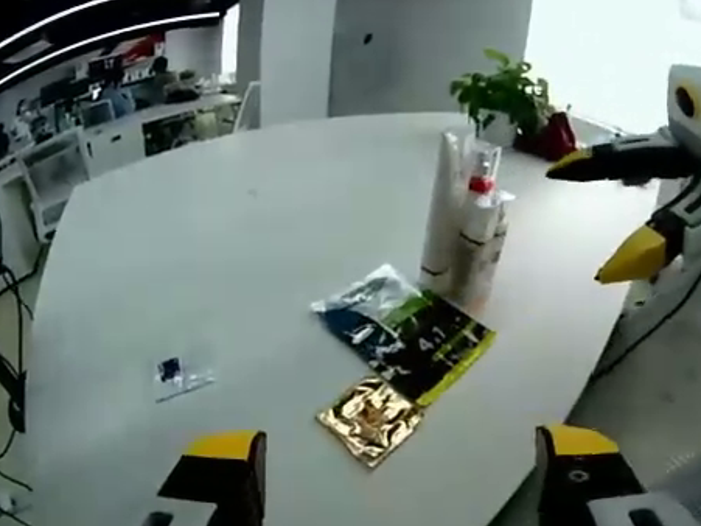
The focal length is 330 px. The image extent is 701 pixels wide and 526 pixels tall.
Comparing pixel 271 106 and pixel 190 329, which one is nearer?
pixel 190 329

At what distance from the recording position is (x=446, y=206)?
30.1 cm

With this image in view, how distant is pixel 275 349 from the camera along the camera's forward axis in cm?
30.0

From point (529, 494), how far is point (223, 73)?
6192 mm

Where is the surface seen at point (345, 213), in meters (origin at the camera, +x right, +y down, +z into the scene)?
(-0.008, -0.079, 0.530)

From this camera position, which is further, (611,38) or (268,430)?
(611,38)

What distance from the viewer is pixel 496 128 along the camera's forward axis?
983 mm

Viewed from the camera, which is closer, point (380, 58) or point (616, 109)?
point (616, 109)

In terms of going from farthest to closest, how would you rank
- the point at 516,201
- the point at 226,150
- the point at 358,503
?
the point at 226,150, the point at 516,201, the point at 358,503

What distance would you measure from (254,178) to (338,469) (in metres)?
0.607

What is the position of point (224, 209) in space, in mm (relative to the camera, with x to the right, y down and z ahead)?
(-225, -95, 550)

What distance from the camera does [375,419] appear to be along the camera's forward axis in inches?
9.45

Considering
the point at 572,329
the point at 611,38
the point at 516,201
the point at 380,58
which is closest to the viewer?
the point at 572,329

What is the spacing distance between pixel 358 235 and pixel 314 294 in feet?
0.463

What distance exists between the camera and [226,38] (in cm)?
469.3

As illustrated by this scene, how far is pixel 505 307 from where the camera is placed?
1.142 feet

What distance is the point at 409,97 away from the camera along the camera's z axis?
289.4 centimetres

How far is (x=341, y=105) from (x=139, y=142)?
2.396 meters

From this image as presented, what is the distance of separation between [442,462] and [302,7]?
317.4 centimetres

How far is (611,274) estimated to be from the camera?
14.7cm

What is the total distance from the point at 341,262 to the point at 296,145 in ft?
1.941

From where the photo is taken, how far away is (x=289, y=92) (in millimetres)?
2668

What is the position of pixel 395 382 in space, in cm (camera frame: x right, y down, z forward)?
(3.7, 10.2, 26.9)
